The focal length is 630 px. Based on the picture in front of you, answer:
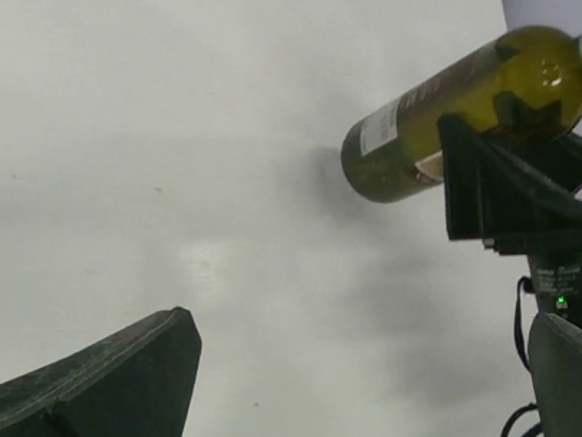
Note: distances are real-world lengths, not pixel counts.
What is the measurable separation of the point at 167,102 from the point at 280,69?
12.8cm

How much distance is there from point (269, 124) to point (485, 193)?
213 millimetres

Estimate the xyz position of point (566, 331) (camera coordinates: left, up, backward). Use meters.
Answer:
(-0.055, -0.022, -0.117)

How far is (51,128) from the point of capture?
409mm

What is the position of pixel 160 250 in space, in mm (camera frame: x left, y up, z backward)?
(86, -22, -438)

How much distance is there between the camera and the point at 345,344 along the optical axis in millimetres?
534

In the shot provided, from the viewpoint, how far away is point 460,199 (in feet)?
1.30

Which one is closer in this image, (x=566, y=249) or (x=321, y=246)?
(x=566, y=249)

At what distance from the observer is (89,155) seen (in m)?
0.42

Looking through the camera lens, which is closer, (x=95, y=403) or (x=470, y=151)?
(x=95, y=403)

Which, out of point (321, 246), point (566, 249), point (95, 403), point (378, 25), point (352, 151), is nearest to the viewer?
point (95, 403)

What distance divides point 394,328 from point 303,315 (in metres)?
0.12

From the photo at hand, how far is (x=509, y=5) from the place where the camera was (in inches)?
37.78

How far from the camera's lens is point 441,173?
434 mm

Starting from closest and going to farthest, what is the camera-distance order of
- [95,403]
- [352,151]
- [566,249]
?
1. [95,403]
2. [566,249]
3. [352,151]

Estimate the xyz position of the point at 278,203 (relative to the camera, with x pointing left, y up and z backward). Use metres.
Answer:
(0.009, 0.012, -0.519)

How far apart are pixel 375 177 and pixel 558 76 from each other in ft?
0.56

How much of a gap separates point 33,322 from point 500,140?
29.7cm

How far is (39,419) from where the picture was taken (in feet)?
0.28

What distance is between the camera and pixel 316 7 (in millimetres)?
613

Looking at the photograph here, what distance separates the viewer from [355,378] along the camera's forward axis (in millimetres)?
531

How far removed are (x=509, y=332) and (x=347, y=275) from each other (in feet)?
0.93

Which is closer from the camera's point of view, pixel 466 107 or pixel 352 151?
pixel 466 107
